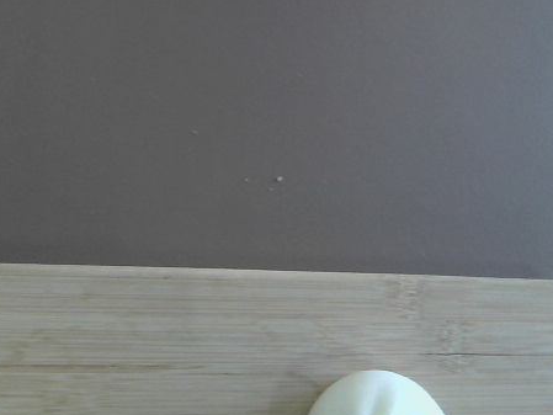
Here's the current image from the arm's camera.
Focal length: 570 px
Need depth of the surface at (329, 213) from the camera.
I'd say 26.9 cm.

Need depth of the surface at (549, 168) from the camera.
I'd say 30.2 cm.

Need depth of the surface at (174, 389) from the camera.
I'd say 22.6 cm.

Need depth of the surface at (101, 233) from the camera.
I'd say 24.3 cm.

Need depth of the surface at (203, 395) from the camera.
I'd say 22.8 cm.

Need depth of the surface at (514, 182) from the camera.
I'd say 29.6 cm.

